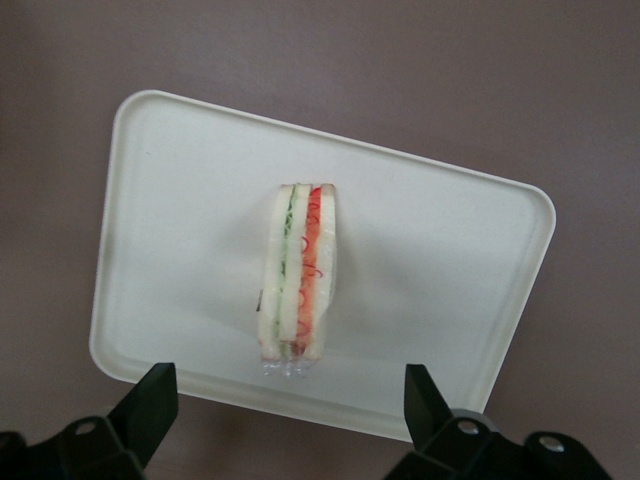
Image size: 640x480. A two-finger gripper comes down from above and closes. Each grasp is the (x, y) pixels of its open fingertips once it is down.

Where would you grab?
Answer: [[234, 305], [355, 305]]

